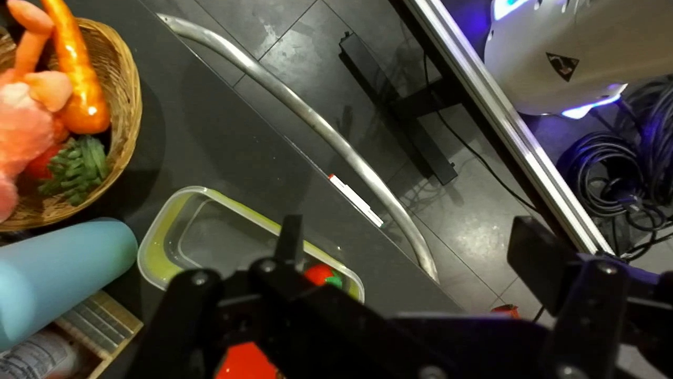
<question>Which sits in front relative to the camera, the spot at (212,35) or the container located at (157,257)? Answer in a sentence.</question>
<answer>Of the spot at (212,35) and the container located at (157,257), the camera is closer to the container located at (157,257).</answer>
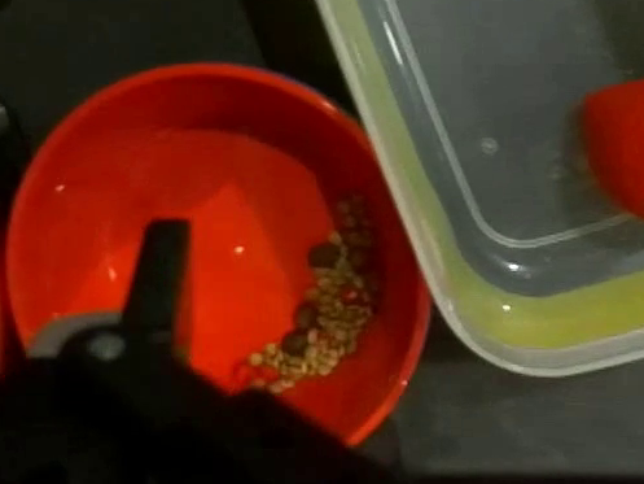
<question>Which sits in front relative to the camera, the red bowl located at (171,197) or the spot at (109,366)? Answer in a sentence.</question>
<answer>Of the red bowl located at (171,197) and the spot at (109,366), the camera is closer to the spot at (109,366).</answer>
